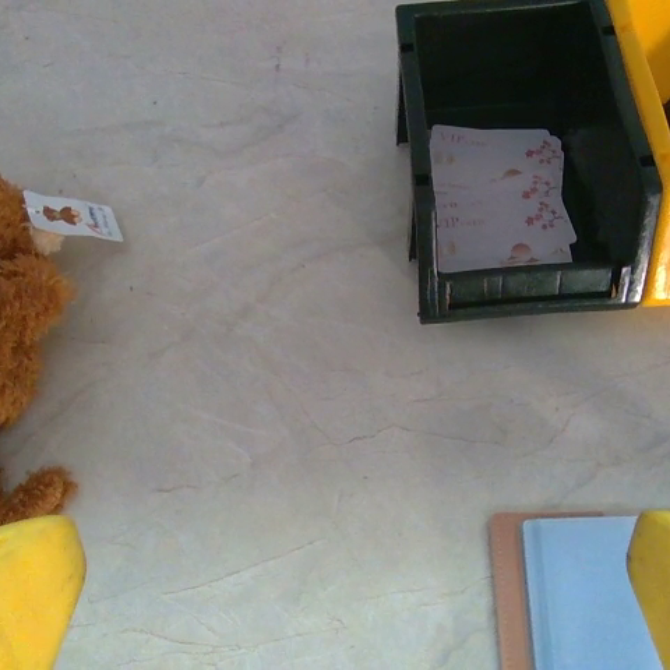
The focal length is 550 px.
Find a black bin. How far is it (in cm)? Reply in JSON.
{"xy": [514, 63], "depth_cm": 34.0}
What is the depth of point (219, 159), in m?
0.383
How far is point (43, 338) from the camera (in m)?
0.342
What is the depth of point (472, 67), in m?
0.342
